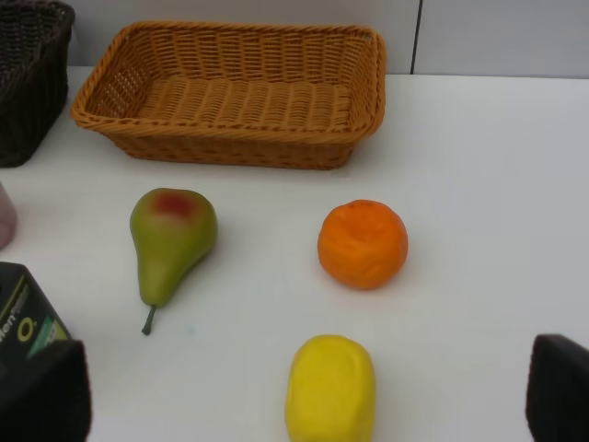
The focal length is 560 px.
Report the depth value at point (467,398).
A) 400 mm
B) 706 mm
A)
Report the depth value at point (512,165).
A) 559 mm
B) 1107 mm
A)
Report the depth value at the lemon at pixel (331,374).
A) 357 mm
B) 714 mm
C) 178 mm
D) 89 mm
A)
